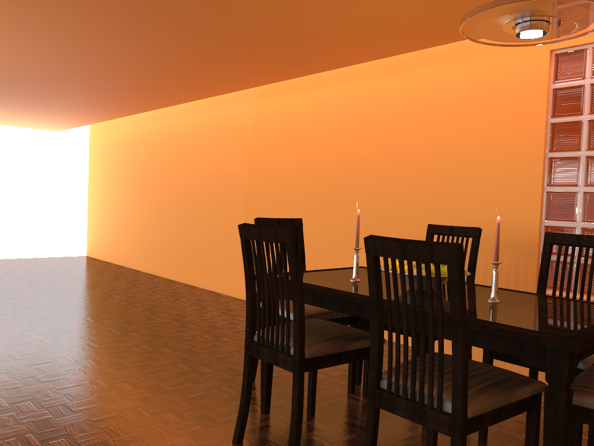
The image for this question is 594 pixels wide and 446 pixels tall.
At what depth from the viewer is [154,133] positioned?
5857 millimetres

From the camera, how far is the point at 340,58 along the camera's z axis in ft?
9.69

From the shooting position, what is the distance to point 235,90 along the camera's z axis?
391 cm

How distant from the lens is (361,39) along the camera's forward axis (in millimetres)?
2596

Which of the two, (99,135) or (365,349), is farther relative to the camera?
(99,135)

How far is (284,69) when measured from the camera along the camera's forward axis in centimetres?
324

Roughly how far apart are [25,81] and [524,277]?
12.2ft

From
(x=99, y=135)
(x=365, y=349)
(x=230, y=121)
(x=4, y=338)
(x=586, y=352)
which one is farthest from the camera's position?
(x=99, y=135)

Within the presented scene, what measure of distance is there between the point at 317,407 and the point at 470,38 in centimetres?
159

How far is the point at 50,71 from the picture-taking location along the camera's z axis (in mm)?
3539

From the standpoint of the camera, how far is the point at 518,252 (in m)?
2.76

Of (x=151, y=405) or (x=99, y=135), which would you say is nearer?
(x=151, y=405)

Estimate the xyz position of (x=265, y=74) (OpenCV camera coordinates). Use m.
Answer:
(-0.21, -0.98, 3.37)

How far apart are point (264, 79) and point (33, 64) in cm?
151

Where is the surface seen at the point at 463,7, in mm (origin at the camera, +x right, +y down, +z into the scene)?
(687, -890, 2125)

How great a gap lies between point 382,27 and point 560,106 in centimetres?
101

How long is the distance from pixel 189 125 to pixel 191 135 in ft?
0.35

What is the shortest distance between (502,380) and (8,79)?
13.0 feet

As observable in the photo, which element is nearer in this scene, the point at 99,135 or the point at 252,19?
the point at 252,19

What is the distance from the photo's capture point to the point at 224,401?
7.37 feet

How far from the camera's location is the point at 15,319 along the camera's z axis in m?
3.55

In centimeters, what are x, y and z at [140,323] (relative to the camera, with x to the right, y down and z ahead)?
(-109, 70, 358)

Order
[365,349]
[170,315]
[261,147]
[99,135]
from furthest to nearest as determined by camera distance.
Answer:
[99,135], [261,147], [170,315], [365,349]
